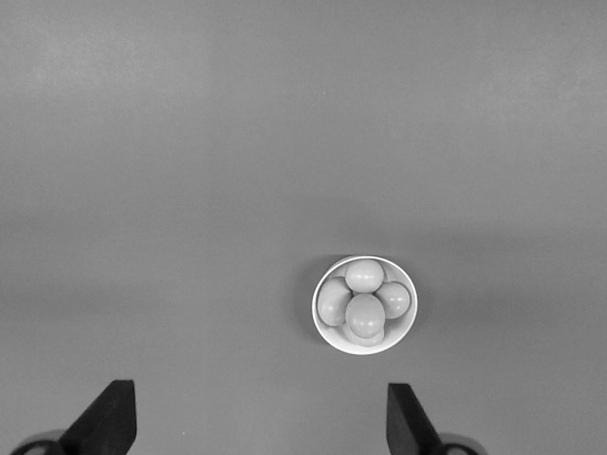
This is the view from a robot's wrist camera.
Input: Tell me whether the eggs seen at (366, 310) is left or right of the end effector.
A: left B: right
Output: B
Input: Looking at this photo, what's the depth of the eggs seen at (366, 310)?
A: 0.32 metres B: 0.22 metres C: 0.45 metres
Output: C
